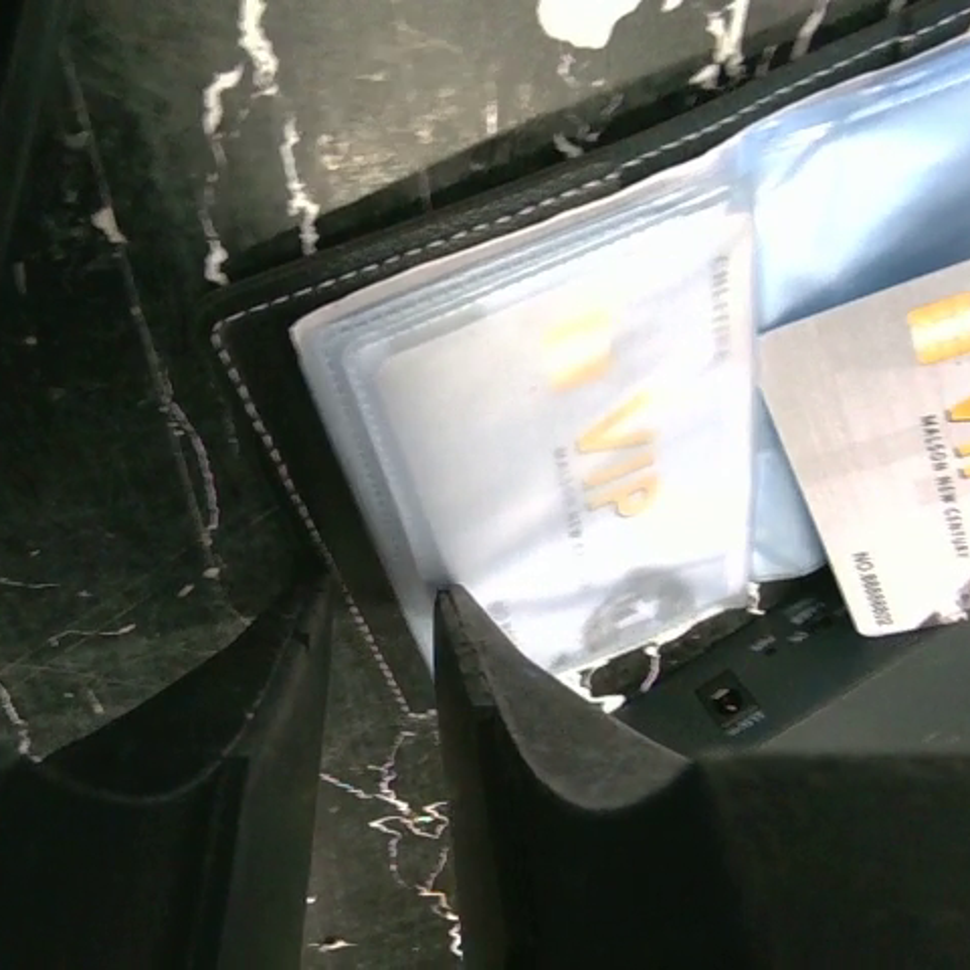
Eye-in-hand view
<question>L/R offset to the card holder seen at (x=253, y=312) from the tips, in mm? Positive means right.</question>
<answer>-16</answer>
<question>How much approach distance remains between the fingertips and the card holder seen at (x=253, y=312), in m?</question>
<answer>0.011</answer>
